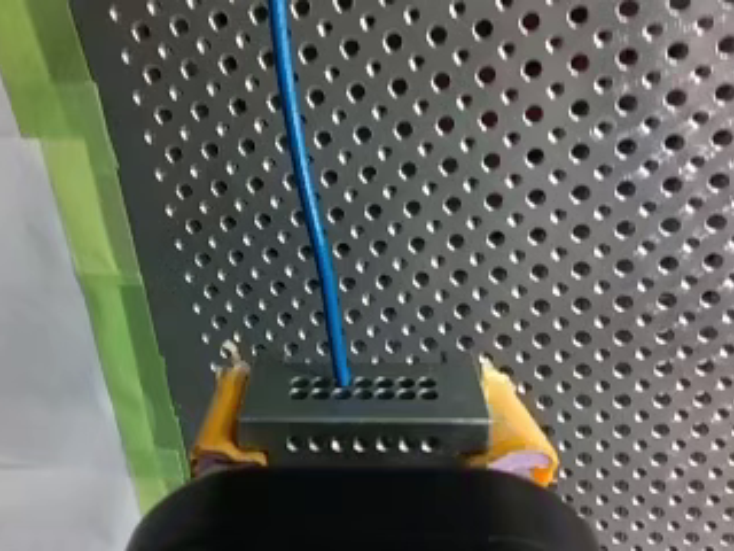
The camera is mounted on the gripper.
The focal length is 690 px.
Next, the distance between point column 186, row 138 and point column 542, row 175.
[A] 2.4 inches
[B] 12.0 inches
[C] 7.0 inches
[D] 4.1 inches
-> [C]
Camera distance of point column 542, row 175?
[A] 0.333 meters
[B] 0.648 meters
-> [A]
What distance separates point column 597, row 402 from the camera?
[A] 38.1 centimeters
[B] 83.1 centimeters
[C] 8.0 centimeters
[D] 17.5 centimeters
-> [A]
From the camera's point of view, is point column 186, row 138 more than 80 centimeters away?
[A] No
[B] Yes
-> [A]
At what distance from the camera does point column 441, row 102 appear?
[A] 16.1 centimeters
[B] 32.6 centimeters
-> [B]
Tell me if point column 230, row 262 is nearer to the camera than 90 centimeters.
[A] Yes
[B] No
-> [A]
